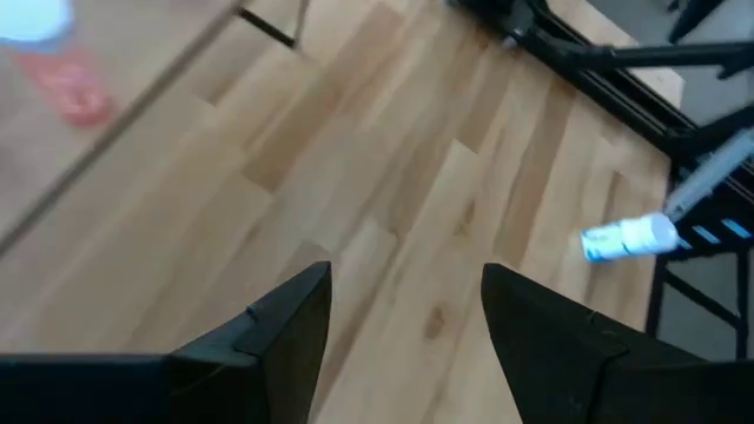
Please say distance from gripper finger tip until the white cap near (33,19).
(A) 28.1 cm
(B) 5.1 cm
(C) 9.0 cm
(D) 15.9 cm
(D)
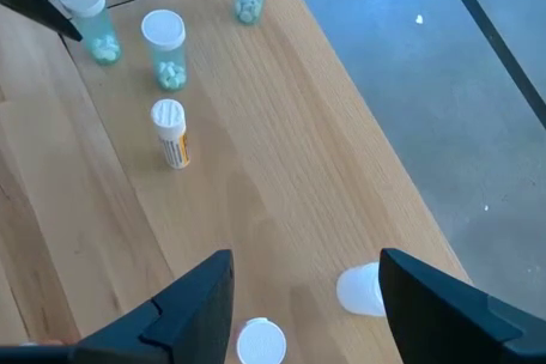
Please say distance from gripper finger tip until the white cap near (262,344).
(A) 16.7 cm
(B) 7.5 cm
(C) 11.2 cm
(C)
